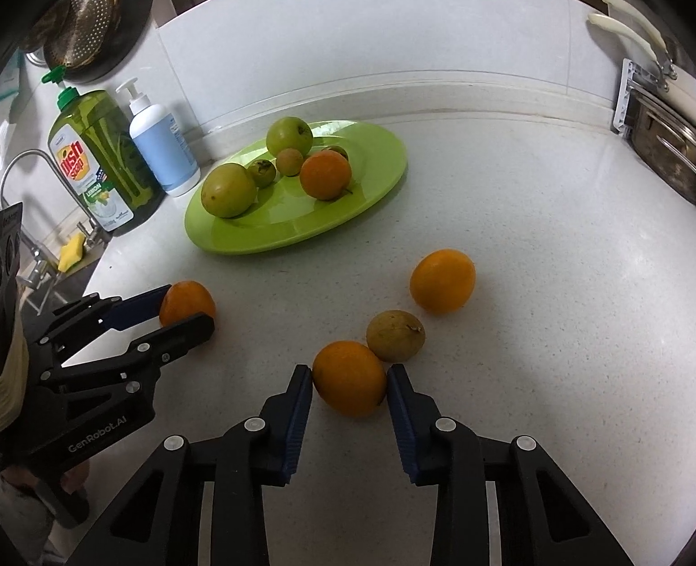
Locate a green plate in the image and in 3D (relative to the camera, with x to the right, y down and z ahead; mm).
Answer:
(372, 185), at (19, -75, 203)

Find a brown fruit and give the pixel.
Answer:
[396,335]

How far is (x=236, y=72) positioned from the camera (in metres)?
0.27

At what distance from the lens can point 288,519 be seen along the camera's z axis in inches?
3.71

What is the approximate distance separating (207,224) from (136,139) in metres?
0.18

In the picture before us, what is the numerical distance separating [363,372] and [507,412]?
76mm

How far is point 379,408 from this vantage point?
0.404 feet

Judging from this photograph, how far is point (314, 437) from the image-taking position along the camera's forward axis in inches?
4.71

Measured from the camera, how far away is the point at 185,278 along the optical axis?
0.688ft

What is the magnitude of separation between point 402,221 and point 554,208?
0.14 m

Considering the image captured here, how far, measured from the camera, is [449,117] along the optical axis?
0.31 metres

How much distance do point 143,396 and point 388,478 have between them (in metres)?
0.11

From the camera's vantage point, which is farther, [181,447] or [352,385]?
[352,385]

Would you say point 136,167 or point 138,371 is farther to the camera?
point 136,167

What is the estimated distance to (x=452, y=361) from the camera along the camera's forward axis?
0.13 m

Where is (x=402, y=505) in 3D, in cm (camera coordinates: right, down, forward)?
(2.4, 9.8, 9.2)

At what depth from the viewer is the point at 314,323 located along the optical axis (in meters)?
0.16

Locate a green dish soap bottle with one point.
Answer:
[99,163]

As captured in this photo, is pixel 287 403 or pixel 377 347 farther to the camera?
pixel 377 347

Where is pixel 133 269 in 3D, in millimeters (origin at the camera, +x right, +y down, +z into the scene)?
(-241, -19, 244)
